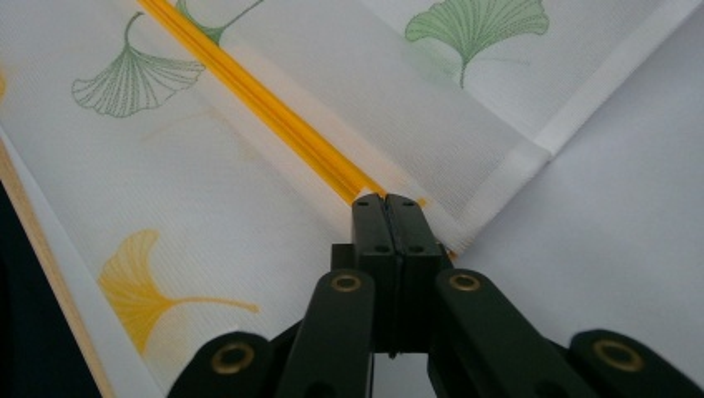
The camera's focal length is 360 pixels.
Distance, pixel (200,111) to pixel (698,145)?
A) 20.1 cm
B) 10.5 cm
A
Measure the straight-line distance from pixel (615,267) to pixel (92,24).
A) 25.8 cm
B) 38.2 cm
A
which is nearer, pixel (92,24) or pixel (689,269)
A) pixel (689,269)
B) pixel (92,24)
A
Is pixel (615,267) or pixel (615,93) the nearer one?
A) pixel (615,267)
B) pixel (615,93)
A
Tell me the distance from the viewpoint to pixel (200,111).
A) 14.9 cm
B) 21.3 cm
A
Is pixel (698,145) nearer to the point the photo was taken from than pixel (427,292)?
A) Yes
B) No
B
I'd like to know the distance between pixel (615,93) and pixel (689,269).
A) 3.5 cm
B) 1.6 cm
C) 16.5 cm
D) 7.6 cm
D
